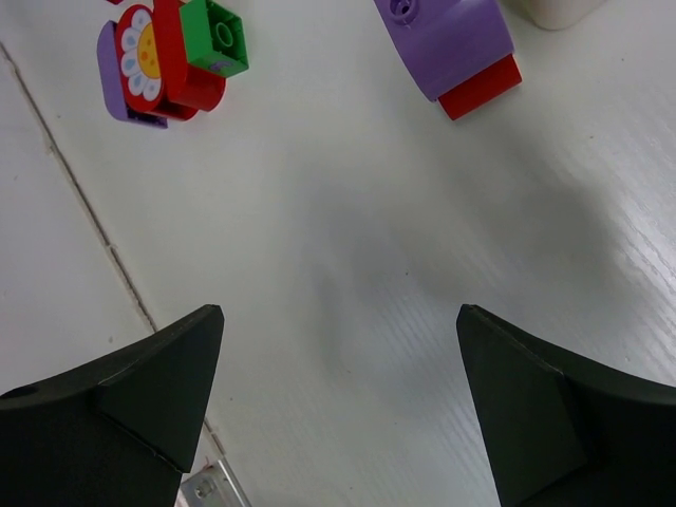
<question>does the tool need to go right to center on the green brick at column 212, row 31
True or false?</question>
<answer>False</answer>
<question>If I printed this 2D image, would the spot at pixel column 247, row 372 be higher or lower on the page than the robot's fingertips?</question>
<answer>Lower</answer>
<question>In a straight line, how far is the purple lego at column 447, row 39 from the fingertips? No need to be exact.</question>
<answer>Approx. 99mm</answer>
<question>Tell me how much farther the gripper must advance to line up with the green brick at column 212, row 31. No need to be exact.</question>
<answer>Approx. 168mm</answer>
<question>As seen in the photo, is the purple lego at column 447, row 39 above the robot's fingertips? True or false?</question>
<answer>True</answer>
